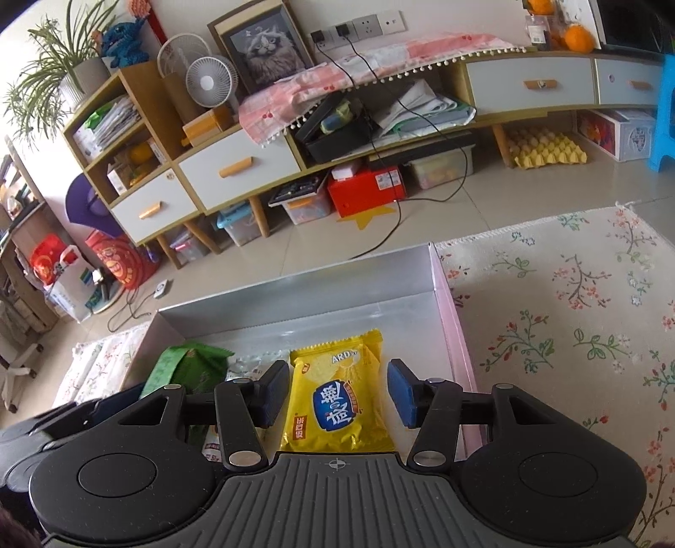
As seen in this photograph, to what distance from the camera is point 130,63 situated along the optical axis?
0.709 metres

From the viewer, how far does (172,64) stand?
0.787m

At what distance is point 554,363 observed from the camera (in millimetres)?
154

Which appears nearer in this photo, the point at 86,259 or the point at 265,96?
the point at 265,96

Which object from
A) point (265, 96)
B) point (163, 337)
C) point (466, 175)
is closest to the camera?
point (163, 337)

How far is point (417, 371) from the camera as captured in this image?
18.8 cm

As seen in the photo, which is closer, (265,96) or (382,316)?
(382,316)

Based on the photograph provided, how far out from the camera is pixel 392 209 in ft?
3.037

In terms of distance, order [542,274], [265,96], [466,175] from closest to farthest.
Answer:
1. [542,274]
2. [265,96]
3. [466,175]

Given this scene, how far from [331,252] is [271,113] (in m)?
0.436

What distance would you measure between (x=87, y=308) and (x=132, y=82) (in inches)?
49.10

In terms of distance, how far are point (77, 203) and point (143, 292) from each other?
50.6cm

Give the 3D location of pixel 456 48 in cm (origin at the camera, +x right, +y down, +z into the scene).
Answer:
(31.9, -65.9, 62.0)

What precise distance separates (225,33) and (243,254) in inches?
32.06

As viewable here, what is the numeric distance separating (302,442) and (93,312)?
177.6cm

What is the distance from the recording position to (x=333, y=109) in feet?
2.432

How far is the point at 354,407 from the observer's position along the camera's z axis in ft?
0.514

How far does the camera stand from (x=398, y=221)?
87.0cm

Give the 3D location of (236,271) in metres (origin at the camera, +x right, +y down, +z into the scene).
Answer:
(-0.340, -0.066, 1.011)

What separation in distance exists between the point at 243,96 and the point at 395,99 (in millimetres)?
510

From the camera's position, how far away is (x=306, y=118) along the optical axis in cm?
77.1

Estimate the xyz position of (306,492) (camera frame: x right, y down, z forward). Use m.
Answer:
(-0.006, 0.036, 0.048)

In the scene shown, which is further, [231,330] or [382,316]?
[231,330]
